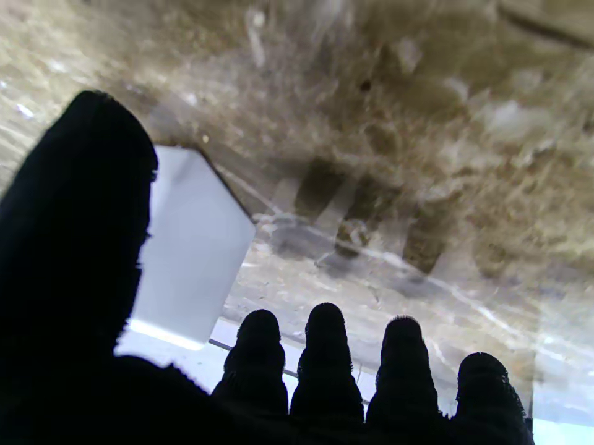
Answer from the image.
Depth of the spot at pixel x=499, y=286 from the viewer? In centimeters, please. 13.3cm.
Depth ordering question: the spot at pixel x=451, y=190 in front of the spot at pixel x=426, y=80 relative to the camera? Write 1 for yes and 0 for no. 0
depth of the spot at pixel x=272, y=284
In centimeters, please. 24.8cm.
